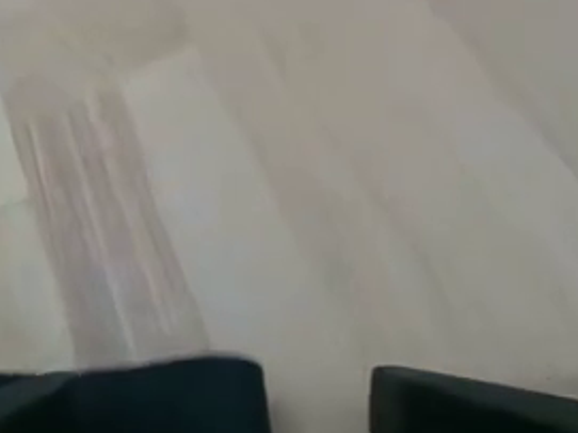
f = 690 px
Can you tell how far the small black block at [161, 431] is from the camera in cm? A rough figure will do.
10 cm
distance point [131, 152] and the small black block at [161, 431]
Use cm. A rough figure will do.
7 cm
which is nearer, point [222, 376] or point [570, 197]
Point [222, 376]
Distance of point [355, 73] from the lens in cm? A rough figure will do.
14 cm
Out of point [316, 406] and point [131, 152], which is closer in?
Point [316, 406]
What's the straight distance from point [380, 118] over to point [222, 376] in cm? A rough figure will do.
6 cm
